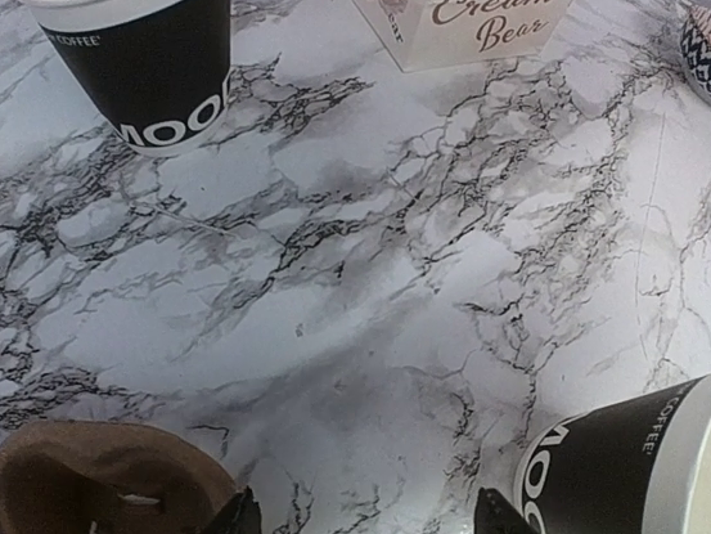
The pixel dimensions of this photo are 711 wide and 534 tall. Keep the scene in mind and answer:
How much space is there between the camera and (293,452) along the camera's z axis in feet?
0.527

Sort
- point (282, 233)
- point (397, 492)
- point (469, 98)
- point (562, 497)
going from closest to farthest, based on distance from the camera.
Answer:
point (562, 497)
point (397, 492)
point (282, 233)
point (469, 98)

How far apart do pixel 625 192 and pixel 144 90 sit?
10.38 inches

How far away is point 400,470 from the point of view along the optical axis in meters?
0.163

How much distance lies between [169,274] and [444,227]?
129 mm

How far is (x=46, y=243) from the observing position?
0.581 ft

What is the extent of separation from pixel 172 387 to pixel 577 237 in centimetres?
21.2

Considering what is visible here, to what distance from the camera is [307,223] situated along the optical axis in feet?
0.644

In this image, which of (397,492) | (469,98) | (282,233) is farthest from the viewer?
(469,98)

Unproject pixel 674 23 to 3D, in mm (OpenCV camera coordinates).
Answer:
(351, -276, 341)

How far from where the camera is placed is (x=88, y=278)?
174mm

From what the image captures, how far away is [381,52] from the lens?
0.243 m

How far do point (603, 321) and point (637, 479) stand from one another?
0.416 ft

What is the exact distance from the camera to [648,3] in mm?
346

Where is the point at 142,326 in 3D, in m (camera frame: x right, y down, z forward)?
(-0.092, 0.025, 0.171)

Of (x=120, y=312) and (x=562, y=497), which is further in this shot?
(x=120, y=312)

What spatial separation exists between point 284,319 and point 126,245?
8.3 cm

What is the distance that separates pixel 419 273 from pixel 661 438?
12.5cm

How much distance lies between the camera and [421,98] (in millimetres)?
232

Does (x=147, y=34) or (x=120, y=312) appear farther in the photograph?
(x=120, y=312)

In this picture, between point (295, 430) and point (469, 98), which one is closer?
point (295, 430)

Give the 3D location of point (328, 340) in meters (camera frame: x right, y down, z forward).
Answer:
(-0.011, 0.030, 0.179)

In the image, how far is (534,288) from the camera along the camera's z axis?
19.9 centimetres
